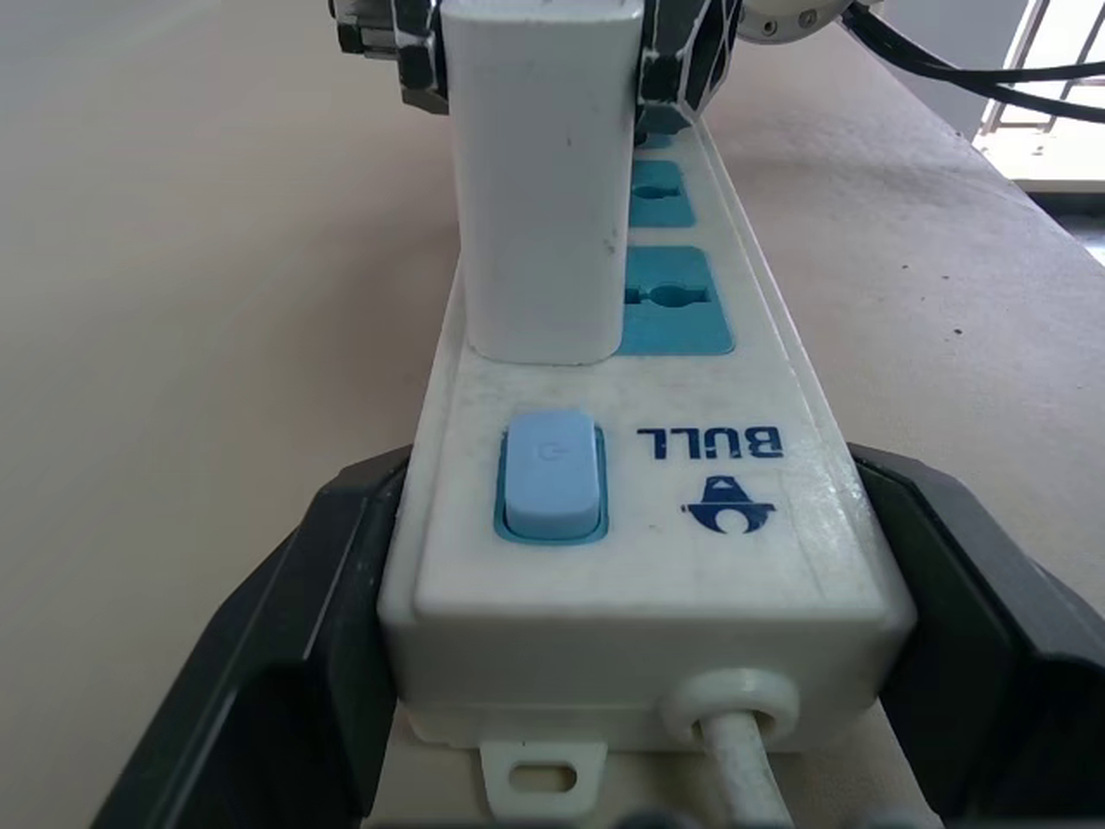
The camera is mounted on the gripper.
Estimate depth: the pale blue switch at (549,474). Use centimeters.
around 7.7 cm

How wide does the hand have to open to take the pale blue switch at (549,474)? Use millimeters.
around 12 mm

